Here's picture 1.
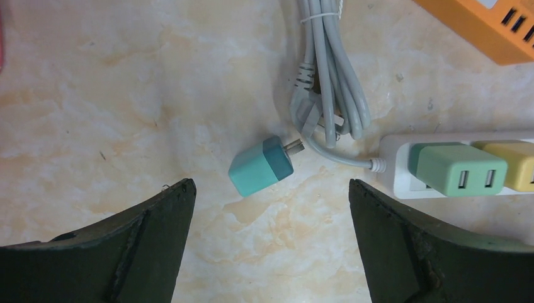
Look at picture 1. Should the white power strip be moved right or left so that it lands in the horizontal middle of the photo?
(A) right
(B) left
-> (B)
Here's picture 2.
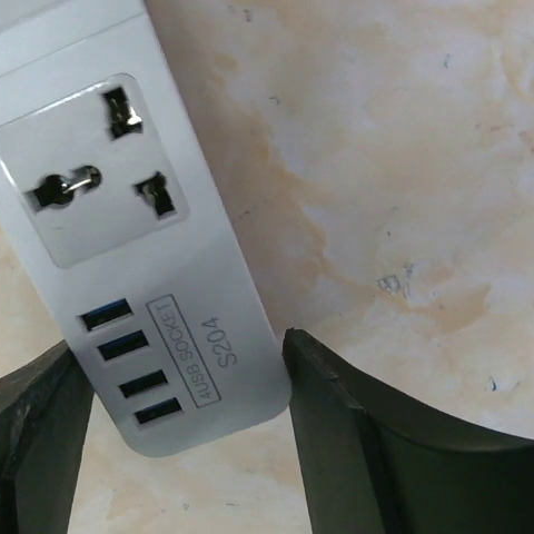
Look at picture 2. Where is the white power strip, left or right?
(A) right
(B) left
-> (B)
